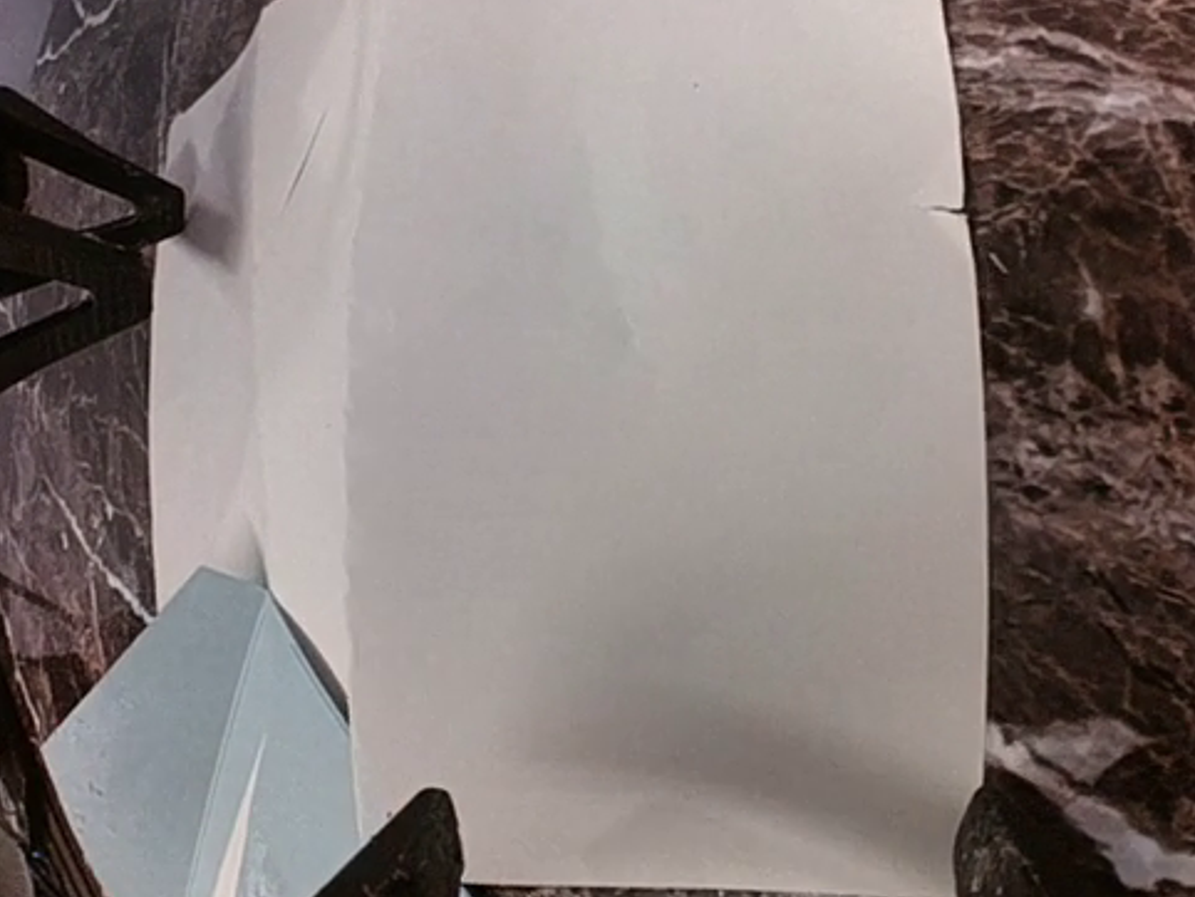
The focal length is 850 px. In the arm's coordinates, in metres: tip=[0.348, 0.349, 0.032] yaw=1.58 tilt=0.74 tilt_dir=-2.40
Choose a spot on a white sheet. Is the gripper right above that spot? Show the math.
White sheet: pixel (593, 439)
Going straight down, the gripper lands at: (779, 786)
Gap right in the image ≈ -0.031 m
Gap up in the image ≈ 0.049 m
Image right, in the arm's axes = (cos(yaw), sin(yaw)) = (cos(1.58), sin(1.58)) = (-0.009, 1.000)
Image up, in the arm's axes = (-sin(yaw), cos(yaw)) = (-1.000, -0.009)
Move = gap right × image right + gap up × image up = -0.031 × (-0.009, 1.000) + 0.049 × (-1.000, -0.009) = (-0.049, -0.031) m
New position = tip + move = (0.348, 0.349) + (-0.049, -0.031) = (0.299, 0.318) m
Length of the move = √((-0.049)² + (-0.031)²) = 0.058 m
Lined up (within 0.02 m)? 0.058 ≥ 0.02, so no
